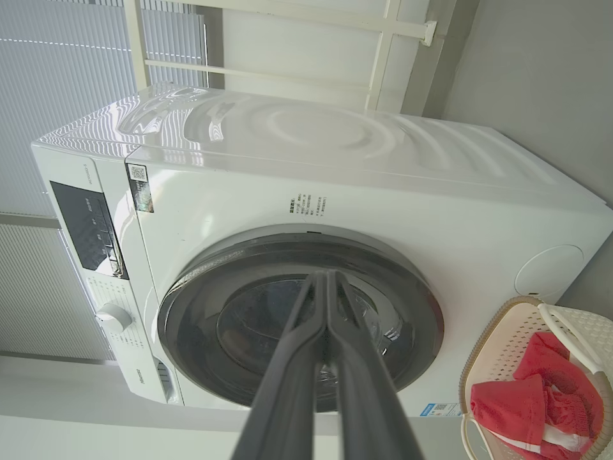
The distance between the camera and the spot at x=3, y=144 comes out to 126.2 cm.
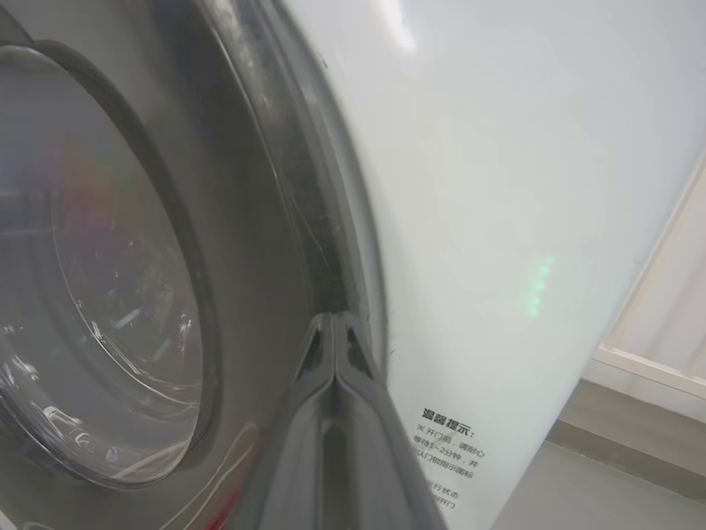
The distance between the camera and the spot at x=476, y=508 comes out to 17.2 cm.
